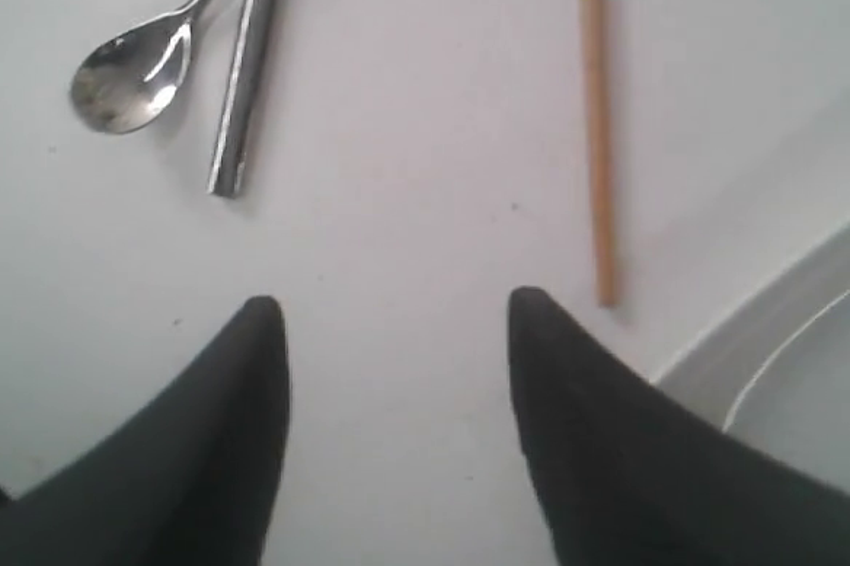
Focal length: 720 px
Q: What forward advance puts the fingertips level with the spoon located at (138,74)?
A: The approach-axis offset between the TCP and the spoon located at (138,74) is 14.5 centimetres.
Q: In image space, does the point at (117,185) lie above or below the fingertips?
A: The point at (117,185) appears above the fingertips in the frame.
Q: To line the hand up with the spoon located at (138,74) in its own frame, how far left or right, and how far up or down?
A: The sideways and vertical offset from the gripper's axis to the spoon located at (138,74) is 8.1 centimetres to the left and 2.4 centimetres up.
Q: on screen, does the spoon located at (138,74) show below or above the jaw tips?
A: In the photo, the spoon located at (138,74) is above the jaw tips.
